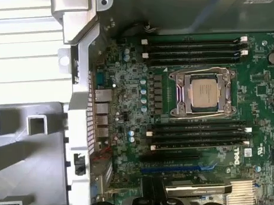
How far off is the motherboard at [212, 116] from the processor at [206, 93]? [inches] 1.5 inches.
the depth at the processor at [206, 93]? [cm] 35.2 centimetres.
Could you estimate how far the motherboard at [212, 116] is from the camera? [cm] 35.5 centimetres.
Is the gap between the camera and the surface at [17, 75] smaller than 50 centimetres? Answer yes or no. Yes.
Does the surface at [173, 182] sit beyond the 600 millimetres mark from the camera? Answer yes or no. No.
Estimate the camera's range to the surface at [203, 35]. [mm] 362 millimetres.
